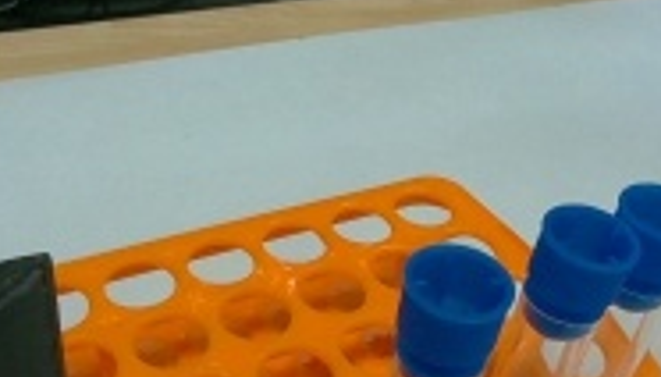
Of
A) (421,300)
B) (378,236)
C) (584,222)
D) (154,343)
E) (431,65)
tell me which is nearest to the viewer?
(421,300)

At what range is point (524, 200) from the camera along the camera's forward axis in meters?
0.338

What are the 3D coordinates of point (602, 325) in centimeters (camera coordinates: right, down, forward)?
(5.0, 2.5, 13.8)

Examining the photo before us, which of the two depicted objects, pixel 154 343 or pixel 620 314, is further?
pixel 154 343

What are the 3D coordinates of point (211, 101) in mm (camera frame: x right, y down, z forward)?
(-57, -41, 382)

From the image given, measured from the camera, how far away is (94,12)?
192.9 centimetres

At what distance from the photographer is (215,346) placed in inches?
7.31

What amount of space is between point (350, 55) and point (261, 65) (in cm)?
5.3

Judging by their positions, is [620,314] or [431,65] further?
[431,65]

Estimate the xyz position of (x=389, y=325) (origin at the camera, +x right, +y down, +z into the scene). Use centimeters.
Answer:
(1.5, 3.6, 19.8)

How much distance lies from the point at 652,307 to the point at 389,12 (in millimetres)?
440

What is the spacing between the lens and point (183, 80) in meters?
0.397

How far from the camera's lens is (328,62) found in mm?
431

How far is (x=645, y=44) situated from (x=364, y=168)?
26.1cm

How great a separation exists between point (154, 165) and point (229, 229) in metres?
0.121

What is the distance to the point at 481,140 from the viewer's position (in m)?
0.378

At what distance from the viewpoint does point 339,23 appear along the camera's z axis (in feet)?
1.724

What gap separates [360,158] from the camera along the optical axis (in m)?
0.352

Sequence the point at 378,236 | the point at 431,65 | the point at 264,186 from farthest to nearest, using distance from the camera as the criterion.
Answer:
the point at 431,65
the point at 264,186
the point at 378,236

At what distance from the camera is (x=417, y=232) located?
9.09 inches

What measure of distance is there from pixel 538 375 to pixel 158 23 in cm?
41.3

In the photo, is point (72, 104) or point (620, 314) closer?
point (620, 314)

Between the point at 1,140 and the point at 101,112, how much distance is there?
47mm
